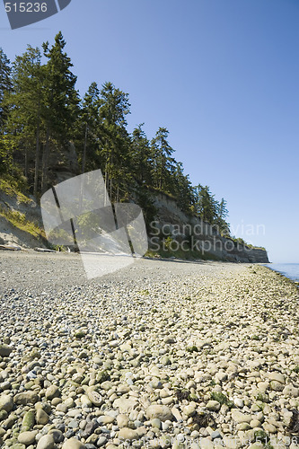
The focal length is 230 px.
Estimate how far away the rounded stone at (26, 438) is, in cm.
250.4
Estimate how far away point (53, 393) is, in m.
3.248
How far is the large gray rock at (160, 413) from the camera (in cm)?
299.3
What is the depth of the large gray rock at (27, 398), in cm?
306.1
